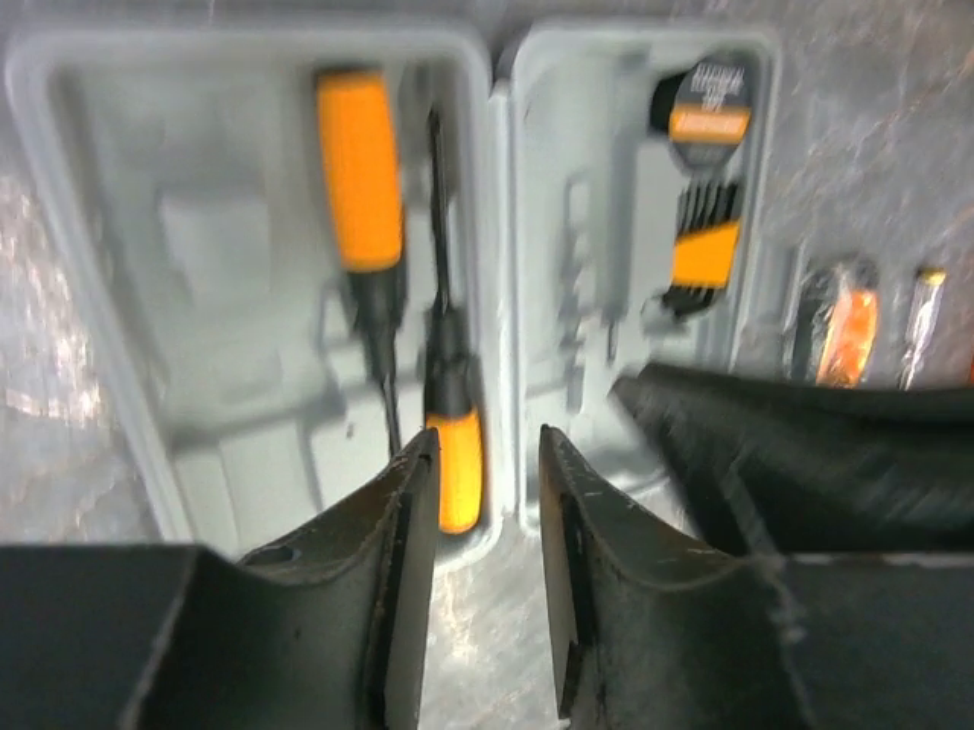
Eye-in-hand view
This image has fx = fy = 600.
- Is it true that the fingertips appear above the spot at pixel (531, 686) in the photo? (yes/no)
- Yes
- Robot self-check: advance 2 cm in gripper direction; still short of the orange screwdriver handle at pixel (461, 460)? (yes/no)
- Yes
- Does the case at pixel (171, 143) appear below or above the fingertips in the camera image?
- Above
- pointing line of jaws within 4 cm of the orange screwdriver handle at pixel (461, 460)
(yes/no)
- No
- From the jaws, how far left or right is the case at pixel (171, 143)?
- Left 9.0 cm
